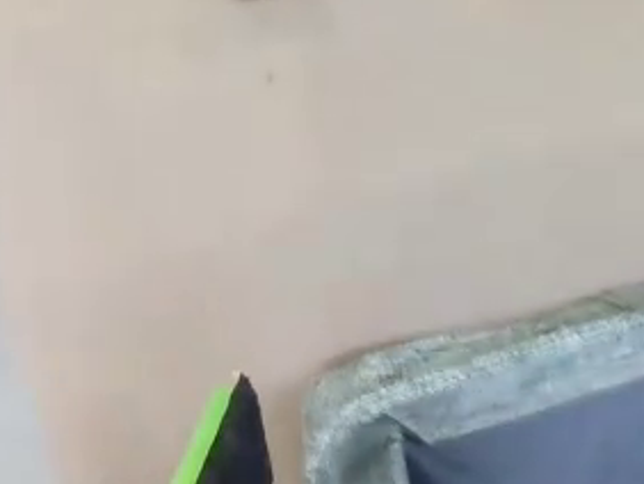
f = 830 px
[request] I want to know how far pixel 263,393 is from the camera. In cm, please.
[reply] Its depth is about 32.9 centimeters.
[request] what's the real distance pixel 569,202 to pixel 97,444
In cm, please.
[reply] Straight line: 22.2 centimeters.
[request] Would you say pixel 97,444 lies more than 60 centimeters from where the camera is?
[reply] nope
